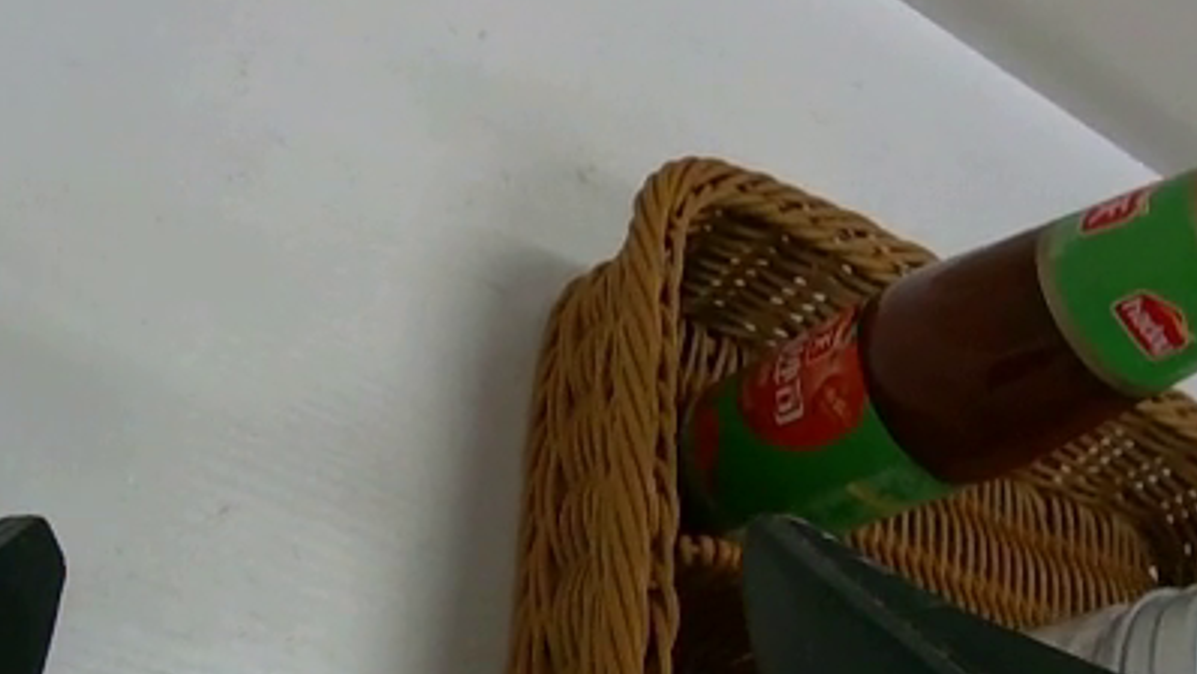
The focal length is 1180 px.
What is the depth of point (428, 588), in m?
0.298
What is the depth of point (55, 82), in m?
0.307
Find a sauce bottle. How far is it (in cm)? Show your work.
Location: (1006, 350)
Edges: (1025, 232), (1103, 418)
Span in pixels = sqrt((1103 - 1025)**2 + (418 - 232)**2) = 202 px
Actual span ~ 4.2 cm
Distance from the camera = focal length * actual span / span in pixels = 1180 * 4.2 / 202 = 24.5 cm
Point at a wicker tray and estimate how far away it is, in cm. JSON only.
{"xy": [630, 645], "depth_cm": 24.3}
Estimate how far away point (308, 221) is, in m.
0.329
